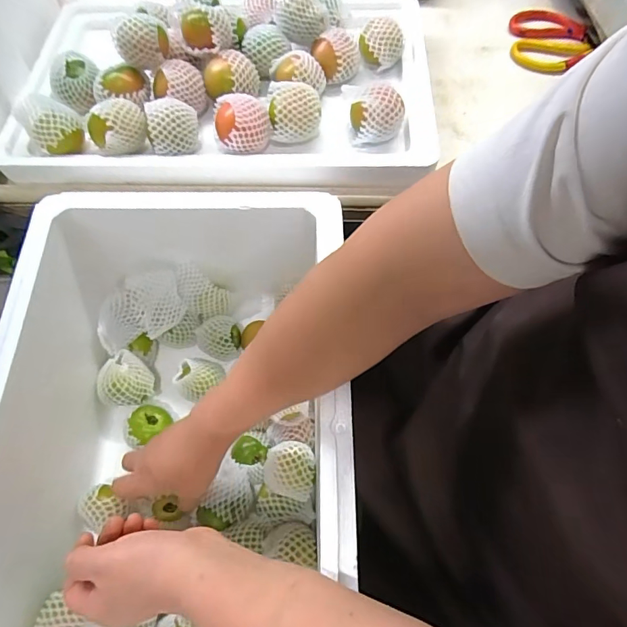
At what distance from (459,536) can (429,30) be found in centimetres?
64.6

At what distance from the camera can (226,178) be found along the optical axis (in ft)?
1.59

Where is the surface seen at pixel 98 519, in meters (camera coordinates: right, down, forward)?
(-0.223, 0.215, 0.456)

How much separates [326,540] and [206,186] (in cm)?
37.7

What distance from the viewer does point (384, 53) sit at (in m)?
0.53

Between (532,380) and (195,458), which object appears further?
(195,458)

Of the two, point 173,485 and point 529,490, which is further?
point 173,485

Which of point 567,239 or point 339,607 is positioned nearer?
point 567,239

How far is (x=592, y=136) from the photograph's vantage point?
192mm

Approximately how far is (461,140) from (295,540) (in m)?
0.49

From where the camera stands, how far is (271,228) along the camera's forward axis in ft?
1.57

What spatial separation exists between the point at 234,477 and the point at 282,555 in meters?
0.10

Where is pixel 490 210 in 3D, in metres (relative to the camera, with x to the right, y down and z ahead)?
(0.091, -0.053, 0.226)

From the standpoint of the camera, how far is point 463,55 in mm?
603

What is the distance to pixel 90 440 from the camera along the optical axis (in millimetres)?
523

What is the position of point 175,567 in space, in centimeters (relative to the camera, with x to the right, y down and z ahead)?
(-9.4, 17.2, 29.7)

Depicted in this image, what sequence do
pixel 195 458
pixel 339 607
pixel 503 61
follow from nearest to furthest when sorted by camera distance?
pixel 339 607 < pixel 195 458 < pixel 503 61

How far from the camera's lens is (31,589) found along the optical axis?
1.418 ft

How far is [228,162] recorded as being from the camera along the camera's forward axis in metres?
0.48

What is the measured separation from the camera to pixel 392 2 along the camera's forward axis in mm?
584

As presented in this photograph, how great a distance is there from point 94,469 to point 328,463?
323 millimetres

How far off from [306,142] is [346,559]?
0.42 m

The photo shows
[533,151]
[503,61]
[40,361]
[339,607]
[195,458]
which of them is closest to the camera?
[533,151]
